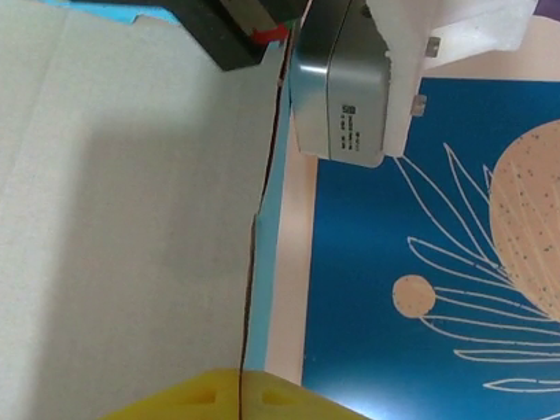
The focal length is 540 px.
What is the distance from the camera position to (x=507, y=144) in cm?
47.1

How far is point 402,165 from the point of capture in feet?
1.563

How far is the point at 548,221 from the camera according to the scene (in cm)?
46.5

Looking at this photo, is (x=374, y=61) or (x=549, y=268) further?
(x=549, y=268)

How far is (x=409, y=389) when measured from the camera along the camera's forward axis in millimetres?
463

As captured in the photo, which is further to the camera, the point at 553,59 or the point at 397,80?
the point at 553,59

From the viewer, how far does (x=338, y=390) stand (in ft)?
1.530

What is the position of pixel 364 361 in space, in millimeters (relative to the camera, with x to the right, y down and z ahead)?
(71, 129, 466)

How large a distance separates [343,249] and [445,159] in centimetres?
11.5

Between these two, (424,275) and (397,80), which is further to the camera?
(424,275)

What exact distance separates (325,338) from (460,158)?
0.192 meters

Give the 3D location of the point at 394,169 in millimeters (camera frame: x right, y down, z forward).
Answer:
(98, -35, 477)

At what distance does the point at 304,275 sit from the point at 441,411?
0.158 m

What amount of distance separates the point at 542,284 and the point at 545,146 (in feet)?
0.378

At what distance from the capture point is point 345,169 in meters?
0.480

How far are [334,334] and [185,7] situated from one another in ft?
1.349

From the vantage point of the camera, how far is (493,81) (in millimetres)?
476

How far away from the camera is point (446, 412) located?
0.459m

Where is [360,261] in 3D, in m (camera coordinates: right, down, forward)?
(0.068, 0.044, 0.473)

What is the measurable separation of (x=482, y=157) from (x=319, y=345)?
0.695 feet

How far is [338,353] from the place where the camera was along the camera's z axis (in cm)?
46.8
